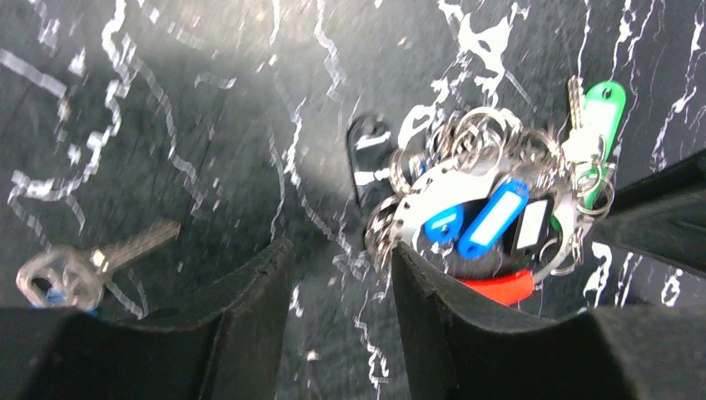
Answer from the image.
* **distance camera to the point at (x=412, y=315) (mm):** 102
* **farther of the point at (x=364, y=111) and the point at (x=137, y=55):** point at (x=364, y=111)
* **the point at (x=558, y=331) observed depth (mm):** 38
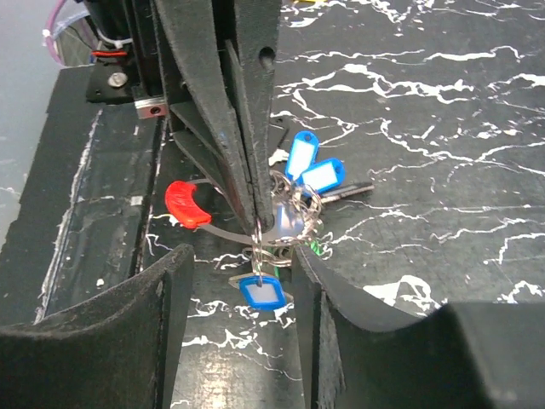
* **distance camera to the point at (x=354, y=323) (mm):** 66
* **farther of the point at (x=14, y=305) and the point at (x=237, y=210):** point at (x=14, y=305)
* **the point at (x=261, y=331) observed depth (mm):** 257
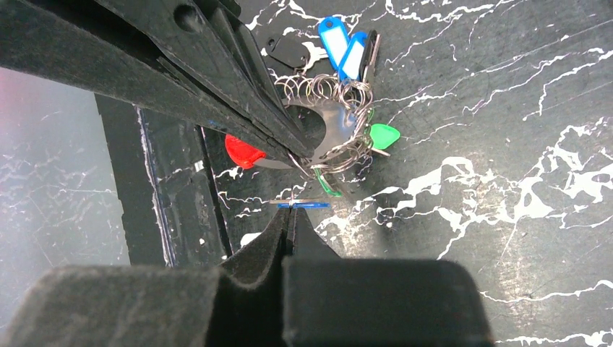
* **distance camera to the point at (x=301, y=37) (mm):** 280
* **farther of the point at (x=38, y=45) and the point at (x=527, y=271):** point at (x=527, y=271)
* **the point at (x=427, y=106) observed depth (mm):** 239
